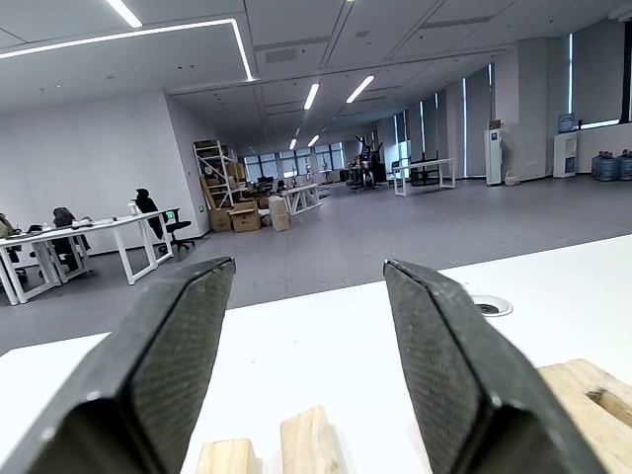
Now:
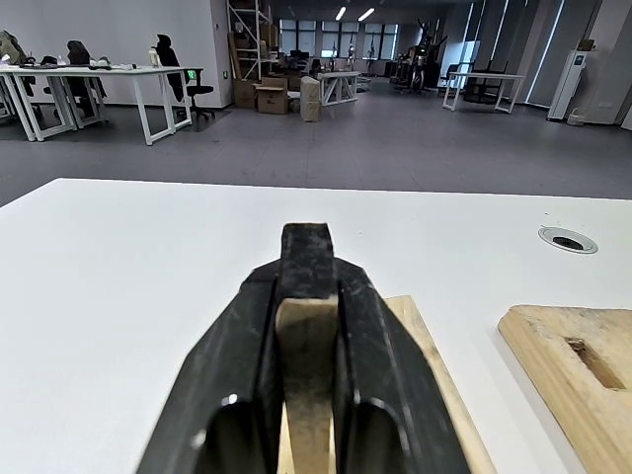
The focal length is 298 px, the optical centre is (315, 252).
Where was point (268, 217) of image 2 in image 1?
hidden
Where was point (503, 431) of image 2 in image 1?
out of view
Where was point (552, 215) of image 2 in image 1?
[471, 284]
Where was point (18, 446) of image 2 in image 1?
out of view
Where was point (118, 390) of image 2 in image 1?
out of view
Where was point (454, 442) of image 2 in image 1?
on the gripper
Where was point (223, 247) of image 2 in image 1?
hidden
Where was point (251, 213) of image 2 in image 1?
hidden
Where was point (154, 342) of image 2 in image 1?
out of view
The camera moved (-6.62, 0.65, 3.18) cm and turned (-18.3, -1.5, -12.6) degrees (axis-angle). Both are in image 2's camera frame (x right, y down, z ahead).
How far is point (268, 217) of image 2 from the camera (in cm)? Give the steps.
Same point in image 1: hidden, so can't triangulate
Depth by eye ≈ 32.4 cm
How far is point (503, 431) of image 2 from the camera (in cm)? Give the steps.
Same point in image 1: out of view, so can't triangulate
Depth by eye ≈ 15.5 cm
